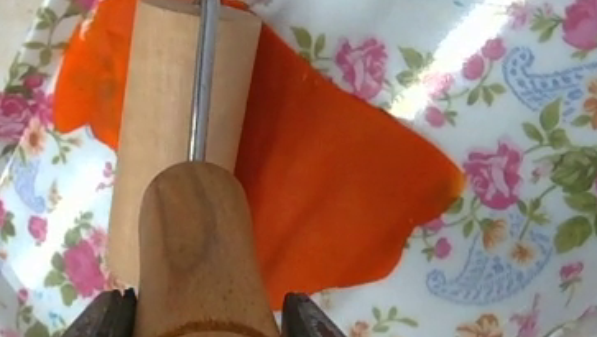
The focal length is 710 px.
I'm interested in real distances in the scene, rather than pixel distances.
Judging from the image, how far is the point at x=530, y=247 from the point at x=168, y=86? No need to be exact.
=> 0.12 metres
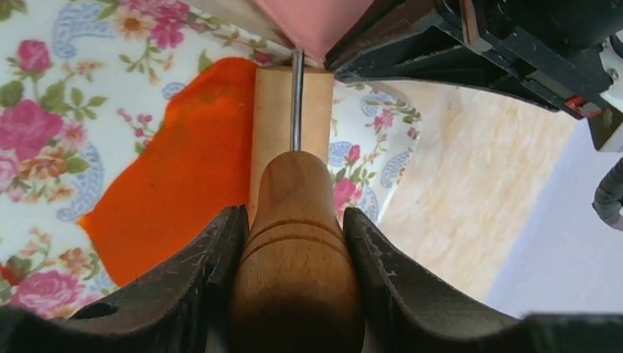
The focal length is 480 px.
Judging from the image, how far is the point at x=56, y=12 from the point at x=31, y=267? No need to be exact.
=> 0.12 metres
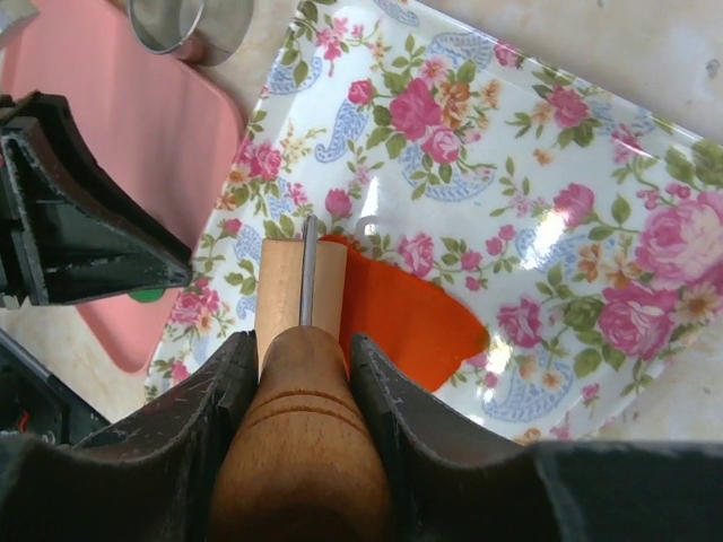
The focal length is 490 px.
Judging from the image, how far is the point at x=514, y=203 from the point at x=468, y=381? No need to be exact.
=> 0.08 metres
